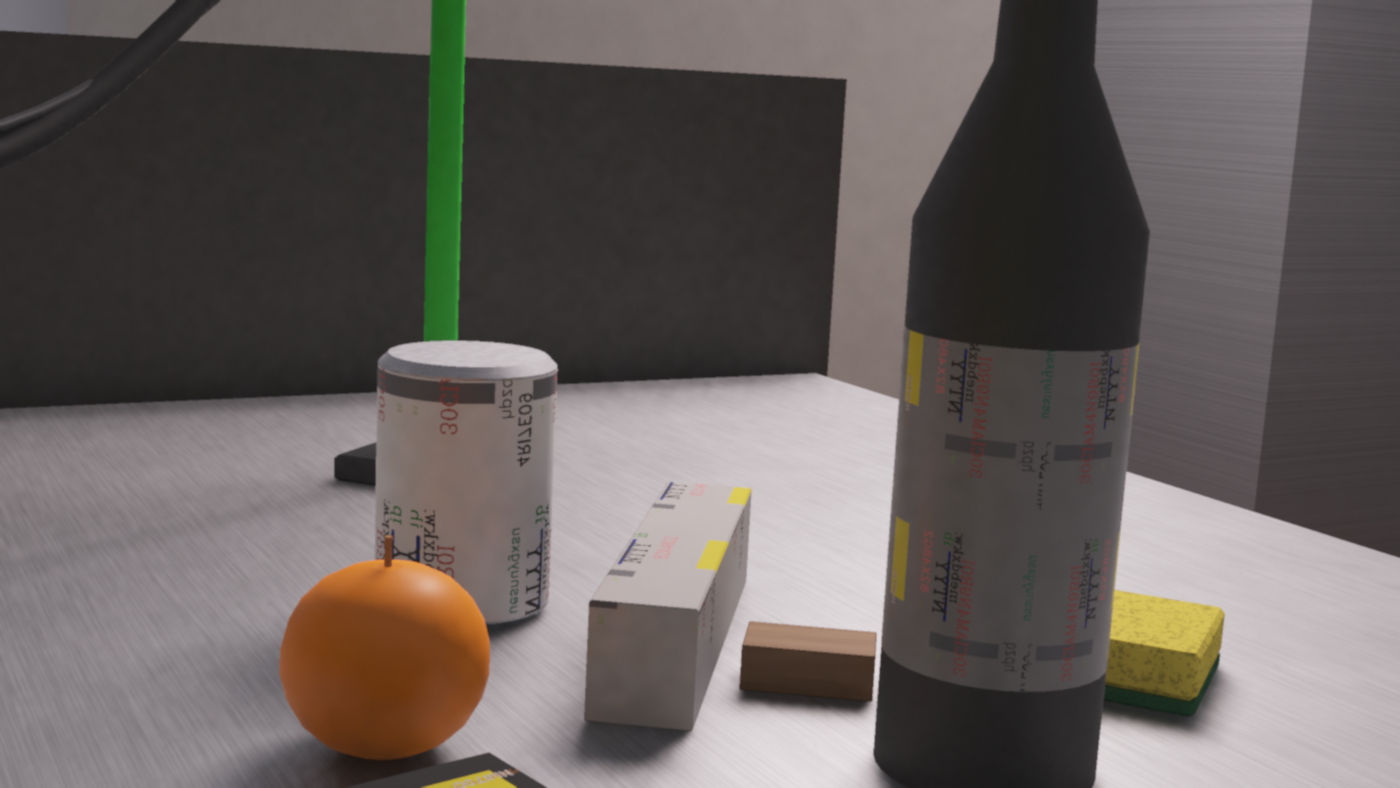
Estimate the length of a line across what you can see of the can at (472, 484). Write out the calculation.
Actual size ≈ 7.2 cm
Opposite edges: (376, 481), (552, 488)
Size in pixels = √((552 - 376)² + (488 - 481)²) = 176 px
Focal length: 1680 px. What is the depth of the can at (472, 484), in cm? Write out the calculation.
Distance from the camera = focal length · actual size / size in pixels = 1680 · 7.2 / 176 = 68.7 cm
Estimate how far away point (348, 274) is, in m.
1.17
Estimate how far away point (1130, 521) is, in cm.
93.1
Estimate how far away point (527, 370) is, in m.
0.68
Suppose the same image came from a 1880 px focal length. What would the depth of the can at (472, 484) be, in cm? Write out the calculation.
Distance from the camera = focal length · actual size / size in pixels = 1880 · 7.2 / 176 = 76.9 cm
